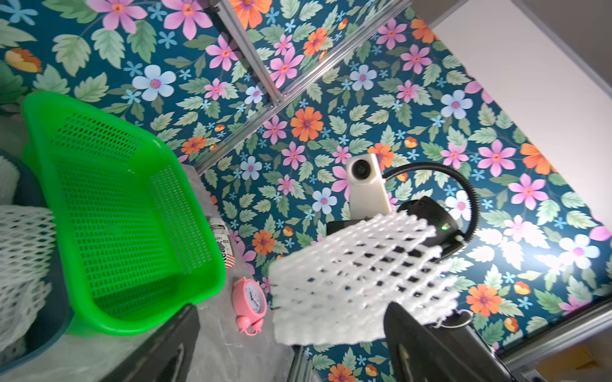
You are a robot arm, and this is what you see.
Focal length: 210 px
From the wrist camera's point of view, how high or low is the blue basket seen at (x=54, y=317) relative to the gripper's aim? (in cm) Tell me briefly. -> The blue basket is 12.9 centimeters down.
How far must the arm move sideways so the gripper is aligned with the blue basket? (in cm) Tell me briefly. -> About 26.1 centimeters left, I think.
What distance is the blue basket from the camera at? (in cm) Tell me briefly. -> Depth: 23.0 centimeters.
